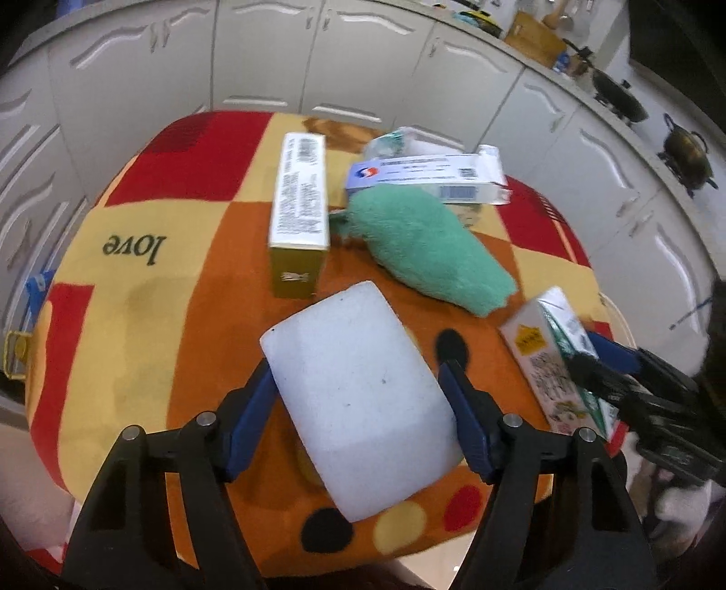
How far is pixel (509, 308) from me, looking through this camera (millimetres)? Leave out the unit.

206

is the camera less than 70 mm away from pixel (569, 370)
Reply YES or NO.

NO

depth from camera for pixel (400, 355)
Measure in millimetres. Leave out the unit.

109

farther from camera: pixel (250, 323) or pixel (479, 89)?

pixel (479, 89)

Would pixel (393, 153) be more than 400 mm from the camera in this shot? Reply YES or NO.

NO

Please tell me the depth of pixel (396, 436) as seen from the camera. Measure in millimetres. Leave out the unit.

93

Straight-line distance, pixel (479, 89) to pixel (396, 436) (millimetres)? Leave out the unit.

1439

